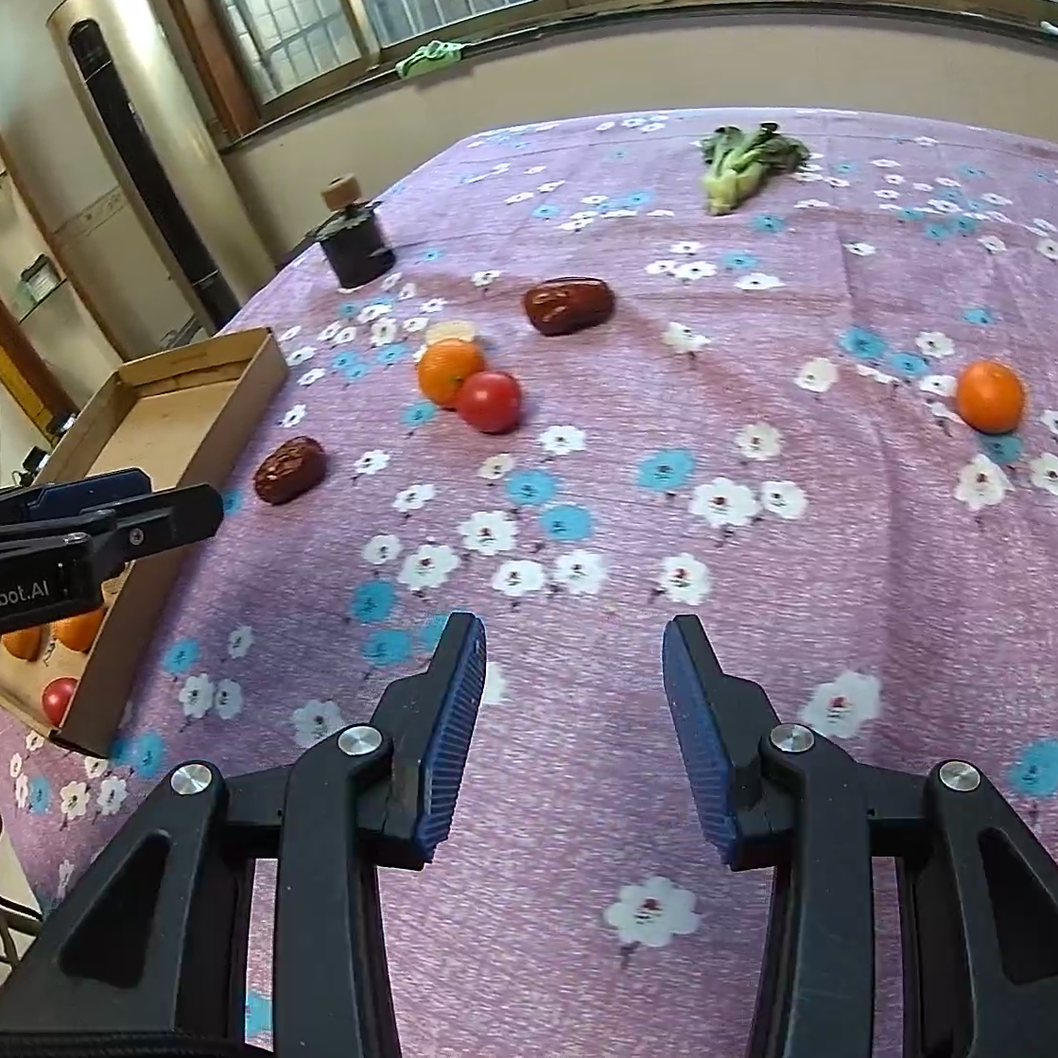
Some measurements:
As a shutter curtain closes across the frame starting from the left, which is hidden last, the red tomato @ 488,403 or the small orange @ 992,398? Format: JSON
Answer: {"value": "the small orange"}
Rotate the picture so its left edge becomes the top. Is the small orange @ 992,398 now above or below the red tomato @ 488,403? Format: JSON
Answer: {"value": "below"}
